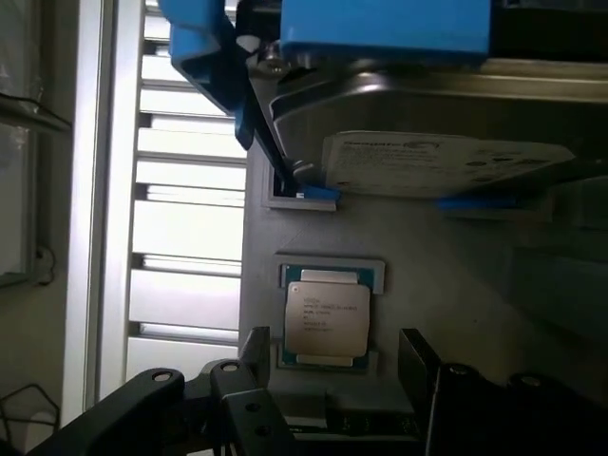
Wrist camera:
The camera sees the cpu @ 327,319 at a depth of 19 cm.
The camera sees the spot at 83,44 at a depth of 21 cm.
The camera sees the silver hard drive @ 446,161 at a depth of 10 cm.
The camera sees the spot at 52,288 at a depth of 106 cm.
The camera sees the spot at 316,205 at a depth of 16 cm.
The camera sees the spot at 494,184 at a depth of 14 cm.
